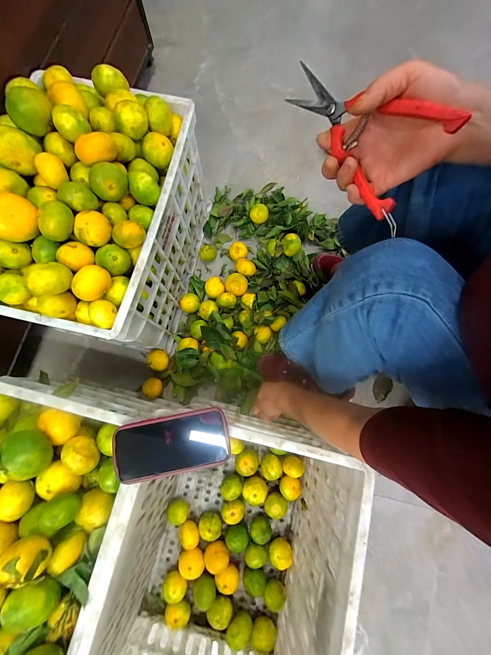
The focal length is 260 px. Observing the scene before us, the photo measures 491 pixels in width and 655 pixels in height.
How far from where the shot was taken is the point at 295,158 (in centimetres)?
82.9

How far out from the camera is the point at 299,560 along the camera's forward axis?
1.795ft

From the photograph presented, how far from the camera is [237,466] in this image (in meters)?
0.618

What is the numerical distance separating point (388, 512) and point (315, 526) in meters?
0.237

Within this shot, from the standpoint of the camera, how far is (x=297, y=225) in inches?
29.12

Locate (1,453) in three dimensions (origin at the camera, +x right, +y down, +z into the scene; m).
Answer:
(-0.333, 0.172, 0.351)

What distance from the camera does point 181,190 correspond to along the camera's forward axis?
56.7 cm

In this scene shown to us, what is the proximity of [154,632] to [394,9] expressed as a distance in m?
1.974

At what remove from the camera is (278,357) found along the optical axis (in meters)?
0.663

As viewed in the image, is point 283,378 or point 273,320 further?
point 273,320

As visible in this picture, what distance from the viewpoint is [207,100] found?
86.0cm

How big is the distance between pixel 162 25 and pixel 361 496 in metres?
1.462

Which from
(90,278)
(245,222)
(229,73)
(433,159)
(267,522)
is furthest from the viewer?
(229,73)

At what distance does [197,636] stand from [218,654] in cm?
5.6

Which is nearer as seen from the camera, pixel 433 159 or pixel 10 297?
pixel 433 159

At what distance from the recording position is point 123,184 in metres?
0.424

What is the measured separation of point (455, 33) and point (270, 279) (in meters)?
1.096

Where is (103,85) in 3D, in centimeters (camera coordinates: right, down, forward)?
(-25.5, -43.6, 46.1)

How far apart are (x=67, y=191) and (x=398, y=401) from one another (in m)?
0.817

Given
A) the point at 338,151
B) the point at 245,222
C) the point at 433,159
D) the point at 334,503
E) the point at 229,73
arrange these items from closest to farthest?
the point at 433,159
the point at 338,151
the point at 334,503
the point at 245,222
the point at 229,73

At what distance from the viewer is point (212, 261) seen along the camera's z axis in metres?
0.773

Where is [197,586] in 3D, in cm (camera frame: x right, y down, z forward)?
(-10.5, 56.7, 56.2)

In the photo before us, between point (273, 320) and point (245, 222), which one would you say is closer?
point (273, 320)
